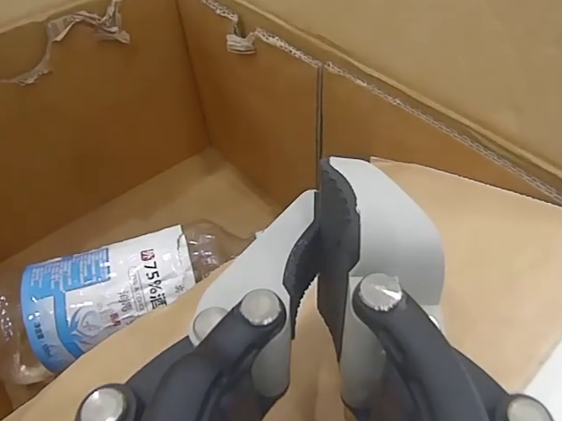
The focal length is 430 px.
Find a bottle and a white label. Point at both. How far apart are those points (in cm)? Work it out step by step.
Bottle: at (41, 317), depth ~ 23.7 cm
White label: at (80, 298), depth ~ 24.4 cm
Offset across the image ~ 2.2 cm
Depth offset = 24.4 - 23.7 = 0.7 cm
Total distance = sqrt(offset across the image**2 + depth offset**2) = sqrt(2.2**2 + 0.7**2) = 2.3 cm
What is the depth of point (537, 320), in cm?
12.8
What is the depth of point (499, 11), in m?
0.17
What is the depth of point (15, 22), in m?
0.24
